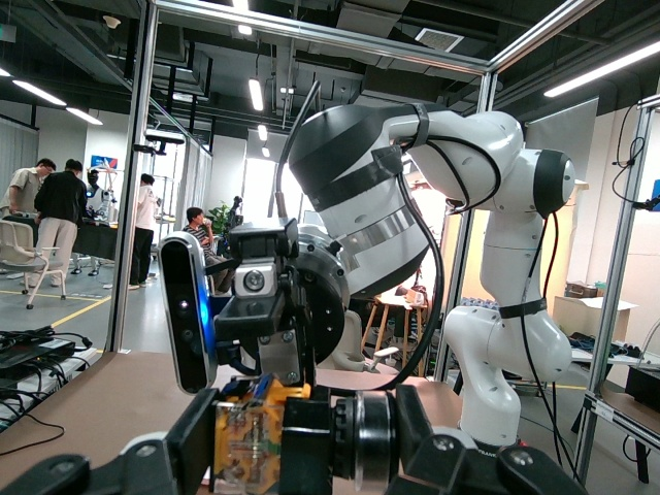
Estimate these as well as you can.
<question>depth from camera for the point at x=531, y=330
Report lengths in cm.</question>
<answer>70.7 centimetres</answer>
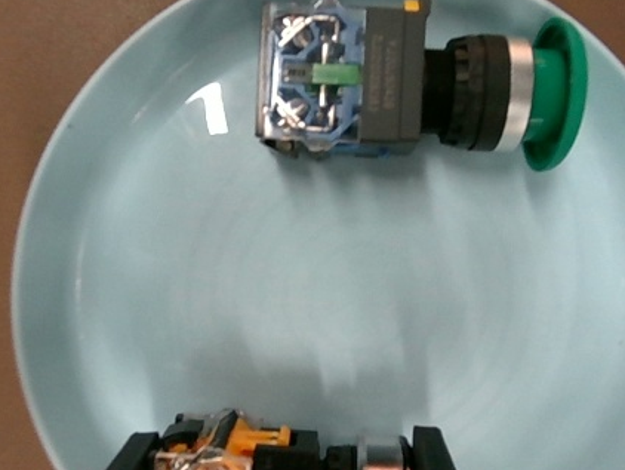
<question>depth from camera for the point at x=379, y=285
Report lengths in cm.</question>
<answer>16.5 centimetres</answer>
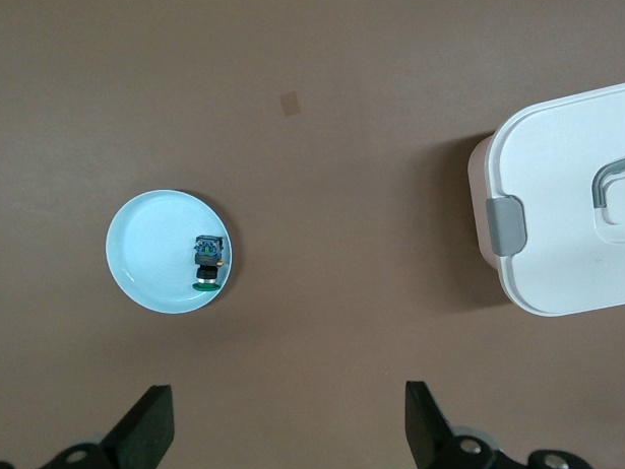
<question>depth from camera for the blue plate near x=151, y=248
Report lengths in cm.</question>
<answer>58.5 centimetres</answer>
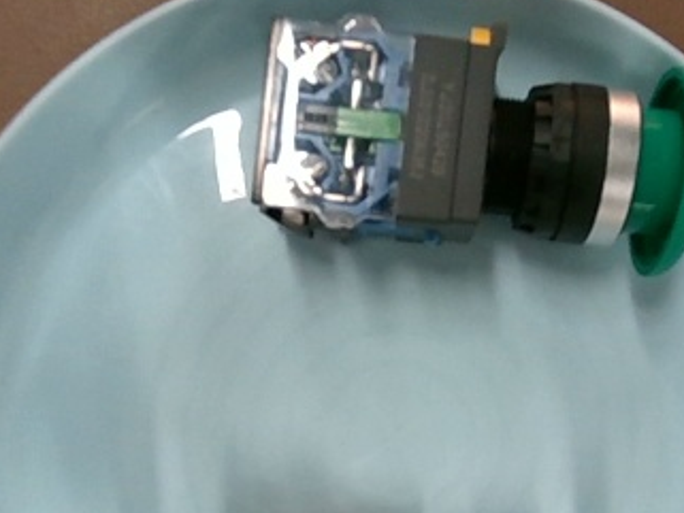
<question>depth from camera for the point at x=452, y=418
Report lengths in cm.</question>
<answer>16.7 centimetres</answer>
